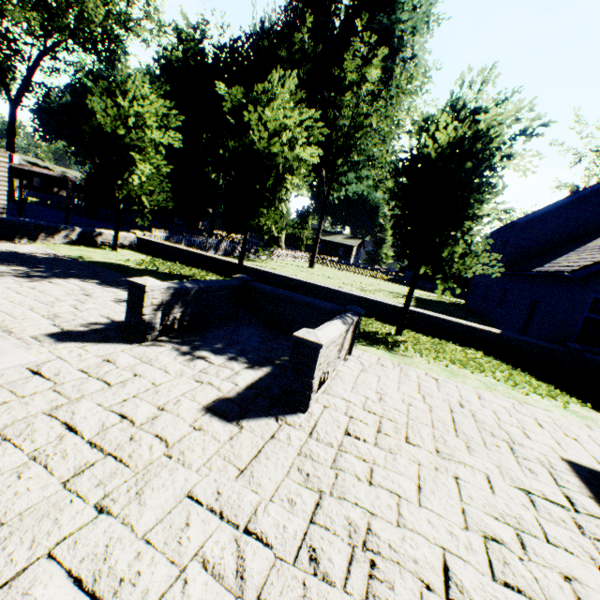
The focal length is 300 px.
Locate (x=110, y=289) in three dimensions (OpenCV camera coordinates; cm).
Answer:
(-509, -29, 804)

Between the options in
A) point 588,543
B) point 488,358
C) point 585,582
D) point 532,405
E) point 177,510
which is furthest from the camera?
point 488,358

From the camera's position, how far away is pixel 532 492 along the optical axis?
360 cm

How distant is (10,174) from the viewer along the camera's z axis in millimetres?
30516

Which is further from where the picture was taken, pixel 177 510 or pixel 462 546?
pixel 462 546

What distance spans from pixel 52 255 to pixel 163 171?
601 centimetres

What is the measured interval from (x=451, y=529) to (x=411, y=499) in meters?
0.40

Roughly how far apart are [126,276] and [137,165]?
219 inches

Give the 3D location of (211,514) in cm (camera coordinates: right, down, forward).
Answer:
(-72, 174, 243)

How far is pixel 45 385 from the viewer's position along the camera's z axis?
355 centimetres

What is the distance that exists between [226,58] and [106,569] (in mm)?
46409

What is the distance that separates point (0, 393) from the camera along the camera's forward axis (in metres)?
3.26

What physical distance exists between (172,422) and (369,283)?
28.4 meters

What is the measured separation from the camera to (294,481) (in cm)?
296

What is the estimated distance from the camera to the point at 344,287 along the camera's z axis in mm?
21562

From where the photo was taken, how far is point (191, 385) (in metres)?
4.25

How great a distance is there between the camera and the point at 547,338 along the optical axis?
39.1ft

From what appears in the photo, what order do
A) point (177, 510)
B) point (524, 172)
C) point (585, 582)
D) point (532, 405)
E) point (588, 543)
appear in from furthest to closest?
1. point (524, 172)
2. point (532, 405)
3. point (588, 543)
4. point (585, 582)
5. point (177, 510)

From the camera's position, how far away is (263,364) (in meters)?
5.52

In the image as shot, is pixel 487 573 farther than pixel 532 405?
No

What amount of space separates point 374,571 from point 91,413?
10.2 ft

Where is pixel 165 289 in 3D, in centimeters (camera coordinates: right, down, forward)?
(-243, -19, 541)

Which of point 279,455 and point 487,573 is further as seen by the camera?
point 279,455
